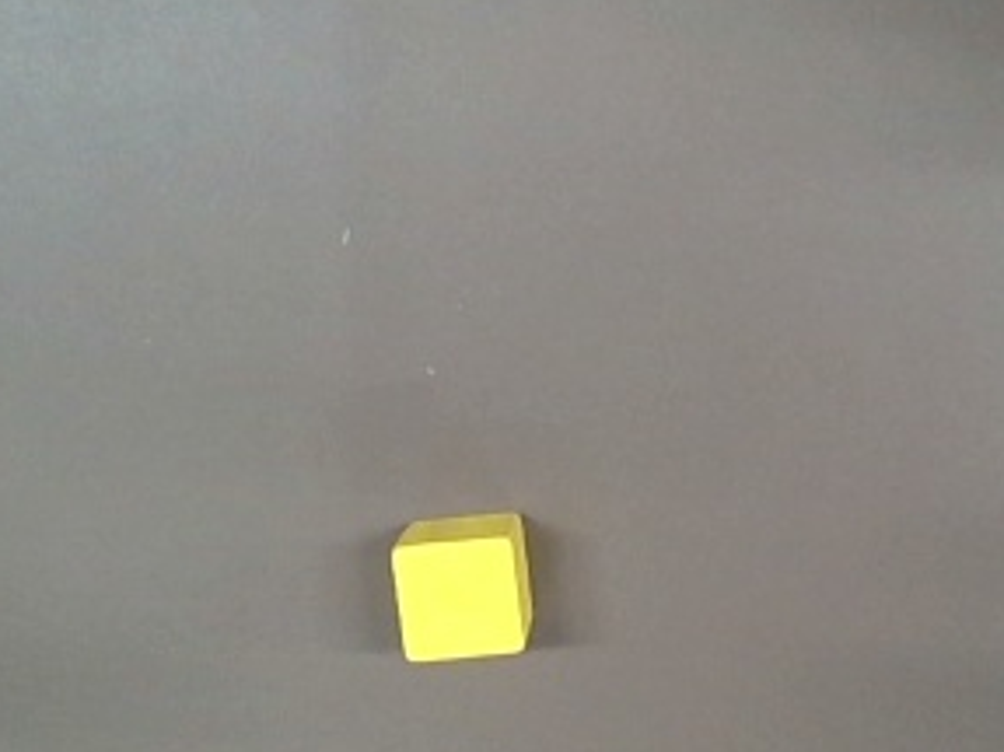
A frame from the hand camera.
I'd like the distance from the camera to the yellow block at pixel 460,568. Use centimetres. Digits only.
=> 54.2
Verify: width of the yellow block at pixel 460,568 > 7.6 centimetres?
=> No
